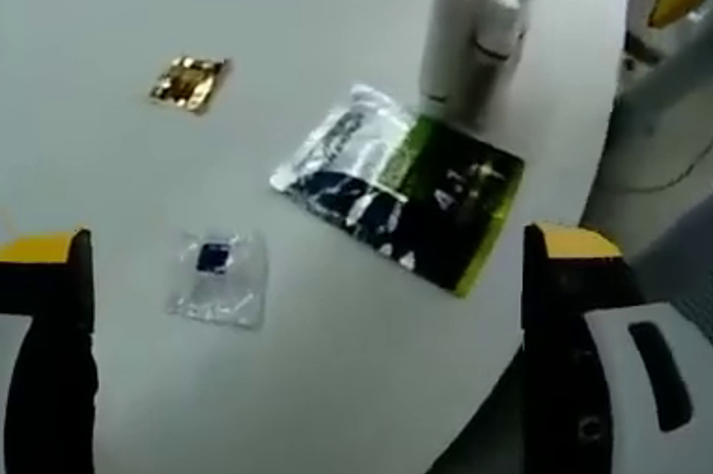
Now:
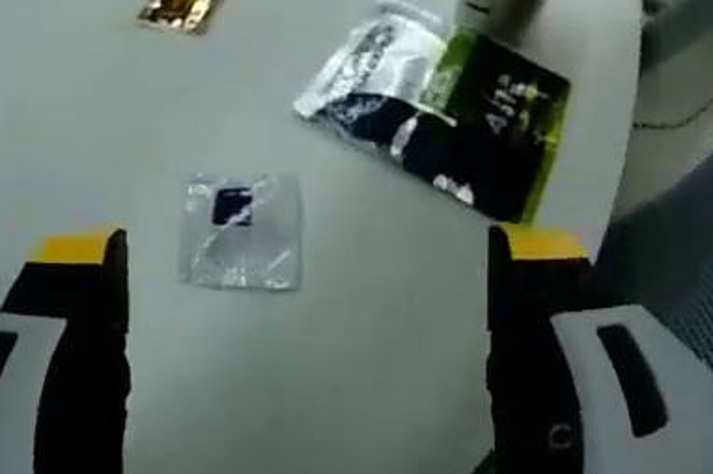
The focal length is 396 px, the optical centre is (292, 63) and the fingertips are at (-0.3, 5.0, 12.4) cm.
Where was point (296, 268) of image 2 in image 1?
[259, 309]
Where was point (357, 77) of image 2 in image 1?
[325, 158]
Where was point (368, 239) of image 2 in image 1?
[321, 293]
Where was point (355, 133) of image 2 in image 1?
[320, 206]
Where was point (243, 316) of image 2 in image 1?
[216, 347]
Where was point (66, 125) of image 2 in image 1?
[84, 182]
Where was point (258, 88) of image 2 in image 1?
[243, 164]
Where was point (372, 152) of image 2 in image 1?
[331, 222]
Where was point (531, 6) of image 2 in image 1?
[487, 93]
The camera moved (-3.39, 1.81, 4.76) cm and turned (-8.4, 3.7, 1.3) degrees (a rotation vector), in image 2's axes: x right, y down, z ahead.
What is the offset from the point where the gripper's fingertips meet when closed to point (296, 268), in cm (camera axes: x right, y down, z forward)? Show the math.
Match in image 1: (259, 309)
Lens distortion: too large to triangulate
Depth by eye ~ 18.0 cm
Right of the camera ~ 0.2 cm
Down from the camera ~ 10.3 cm
Offset = (right, down, depth) - fingertips = (0.2, 10.3, 18.0) - (-0.3, 5.0, 12.4) = (0.5, 5.3, 5.6) cm
Is that point where the fingertips would close? no
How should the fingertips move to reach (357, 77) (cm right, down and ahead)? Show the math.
Match in image 1: (325, 158)
Lens distortion: small
Without the rotation = (325, 158) rotated by (8.4, -3.7, -1.3) degrees = (300, 98)
Shift in x = 300 - 357 = -57 px
Pixels from centre = 300 - 292 = 8 px
Depth = (focal length * move right - pixels from centre * move ahead) / shift = (396 * (-3.39) - 8 * 4.76) / (-57) = (-1342.44 - 38.08) / (-57) = -1380.52 / (-57) = 24.2 cm
Right of the camera = (x - centre x) * depth / focal length = (357 - 292) * 24.2 / 396 = 4.0 cm
Down from the camera = (y - centre y) * depth / focal length = (77 - 63) * 24.2 / 396 = 0.9 cm
Offset = (right, down, depth) - fingertips = (4.0, 0.9, 24.2) - (-0.3, 5.0, 12.4) = (4.3, -4.1, 11.8) cm
Is that point where the fingertips would close? no
